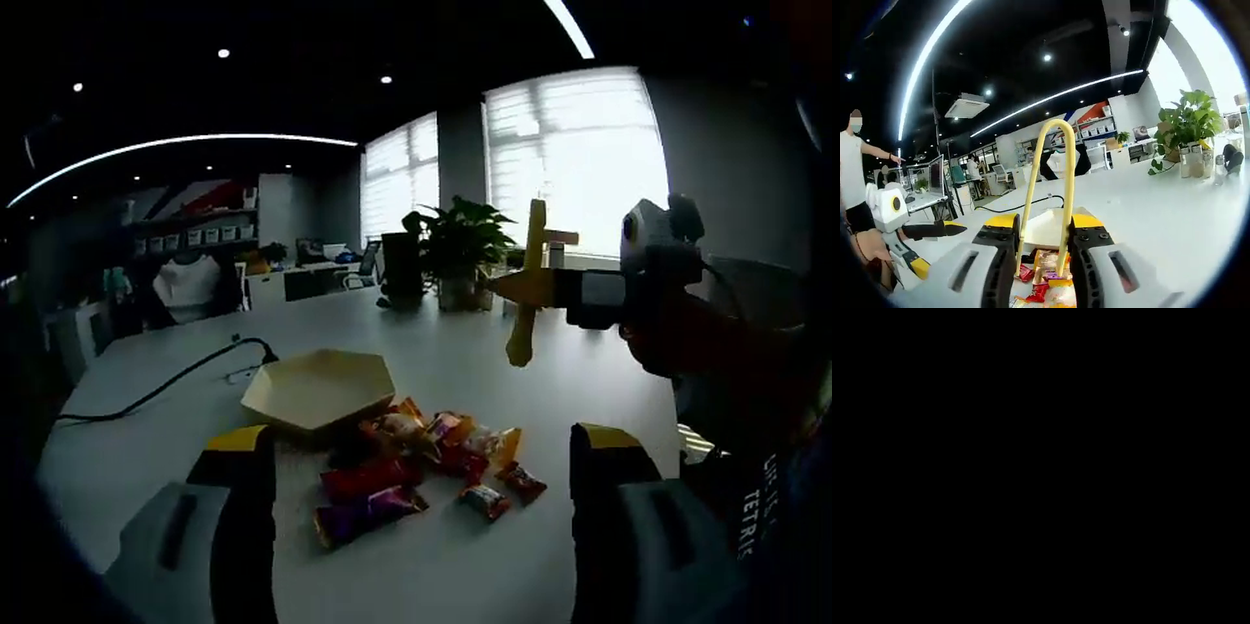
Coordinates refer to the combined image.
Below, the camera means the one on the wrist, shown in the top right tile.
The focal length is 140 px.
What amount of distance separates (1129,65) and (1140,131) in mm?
1996

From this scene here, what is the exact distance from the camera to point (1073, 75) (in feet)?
10.419

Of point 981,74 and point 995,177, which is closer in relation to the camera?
point 981,74

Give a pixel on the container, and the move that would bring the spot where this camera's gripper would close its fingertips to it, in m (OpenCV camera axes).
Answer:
(1045,227), offset (-0.005, 0.175, 0.247)

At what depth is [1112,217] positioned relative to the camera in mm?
323

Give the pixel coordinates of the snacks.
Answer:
(1045,282)

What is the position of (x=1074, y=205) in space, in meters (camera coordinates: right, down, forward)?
(0.126, 0.210, 0.510)

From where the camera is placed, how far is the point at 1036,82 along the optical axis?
3217mm

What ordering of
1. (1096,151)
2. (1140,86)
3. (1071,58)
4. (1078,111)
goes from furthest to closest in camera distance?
(1078,111), (1140,86), (1071,58), (1096,151)

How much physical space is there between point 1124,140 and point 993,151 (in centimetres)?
489.2

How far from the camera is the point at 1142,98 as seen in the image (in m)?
3.486

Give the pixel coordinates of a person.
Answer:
(856, 180)

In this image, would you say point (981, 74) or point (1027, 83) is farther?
point (1027, 83)

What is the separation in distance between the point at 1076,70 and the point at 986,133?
4268mm

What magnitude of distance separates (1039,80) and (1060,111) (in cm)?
236.1

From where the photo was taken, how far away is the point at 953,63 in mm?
1638

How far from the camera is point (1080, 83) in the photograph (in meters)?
3.662

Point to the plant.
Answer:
(1185, 125)

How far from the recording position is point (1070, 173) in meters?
0.084

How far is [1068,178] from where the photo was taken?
8.5 cm

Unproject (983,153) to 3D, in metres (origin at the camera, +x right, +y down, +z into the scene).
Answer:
(-2.622, 0.020, 5.558)
